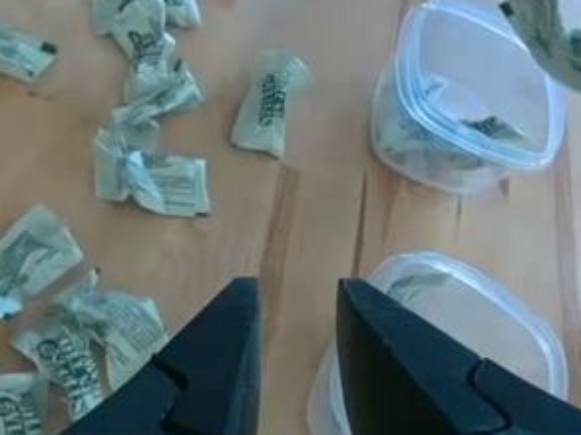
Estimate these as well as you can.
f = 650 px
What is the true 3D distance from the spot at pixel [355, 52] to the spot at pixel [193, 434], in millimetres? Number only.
327
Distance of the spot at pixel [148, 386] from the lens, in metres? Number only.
0.068
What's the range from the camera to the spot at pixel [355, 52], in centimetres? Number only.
36.3
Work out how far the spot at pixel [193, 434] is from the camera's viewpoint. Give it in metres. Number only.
0.059
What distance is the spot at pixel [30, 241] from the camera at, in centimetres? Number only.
24.2
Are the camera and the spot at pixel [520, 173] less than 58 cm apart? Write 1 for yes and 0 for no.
1
